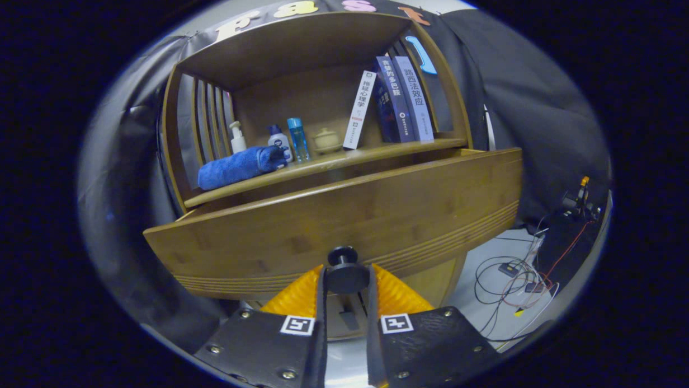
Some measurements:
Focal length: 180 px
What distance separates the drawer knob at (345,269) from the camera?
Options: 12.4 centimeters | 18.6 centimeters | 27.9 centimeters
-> 12.4 centimeters
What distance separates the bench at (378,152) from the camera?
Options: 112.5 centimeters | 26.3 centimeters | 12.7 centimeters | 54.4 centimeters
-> 26.3 centimeters
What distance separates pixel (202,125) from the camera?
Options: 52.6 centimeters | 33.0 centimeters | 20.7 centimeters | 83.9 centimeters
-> 33.0 centimeters
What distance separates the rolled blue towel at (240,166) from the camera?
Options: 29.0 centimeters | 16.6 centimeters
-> 29.0 centimeters
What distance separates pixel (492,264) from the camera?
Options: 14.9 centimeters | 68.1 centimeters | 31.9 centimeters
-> 68.1 centimeters
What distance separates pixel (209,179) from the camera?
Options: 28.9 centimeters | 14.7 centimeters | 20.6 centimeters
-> 28.9 centimeters
